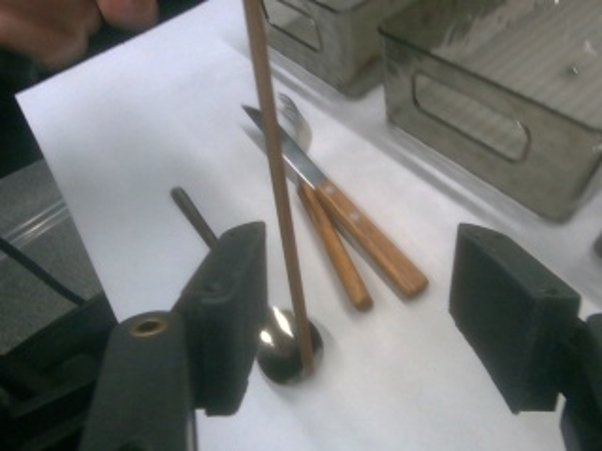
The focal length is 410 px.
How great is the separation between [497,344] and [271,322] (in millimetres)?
167

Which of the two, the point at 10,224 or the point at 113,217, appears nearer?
the point at 113,217

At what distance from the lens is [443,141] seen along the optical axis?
0.27m

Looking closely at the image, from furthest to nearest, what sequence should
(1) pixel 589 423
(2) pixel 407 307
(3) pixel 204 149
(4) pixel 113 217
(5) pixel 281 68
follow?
(5) pixel 281 68 > (3) pixel 204 149 > (4) pixel 113 217 > (2) pixel 407 307 > (1) pixel 589 423

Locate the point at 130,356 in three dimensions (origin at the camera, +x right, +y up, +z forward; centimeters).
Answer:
(-2.6, -2.0, 6.3)

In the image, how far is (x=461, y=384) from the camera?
0.20 metres

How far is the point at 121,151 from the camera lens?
363 millimetres

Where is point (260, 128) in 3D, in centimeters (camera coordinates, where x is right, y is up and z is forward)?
(-3.1, 7.5, 31.8)

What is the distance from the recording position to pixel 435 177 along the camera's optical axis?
0.28 metres

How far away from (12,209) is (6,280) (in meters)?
0.28

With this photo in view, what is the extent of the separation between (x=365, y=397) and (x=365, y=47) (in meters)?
0.24

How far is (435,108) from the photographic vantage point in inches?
12.04

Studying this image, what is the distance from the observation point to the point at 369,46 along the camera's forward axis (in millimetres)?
308

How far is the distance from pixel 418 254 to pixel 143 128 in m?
0.27

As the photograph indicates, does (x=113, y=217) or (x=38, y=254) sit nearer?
(x=113, y=217)

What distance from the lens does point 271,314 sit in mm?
238

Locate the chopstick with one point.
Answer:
[277,170]

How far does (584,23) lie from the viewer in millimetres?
332
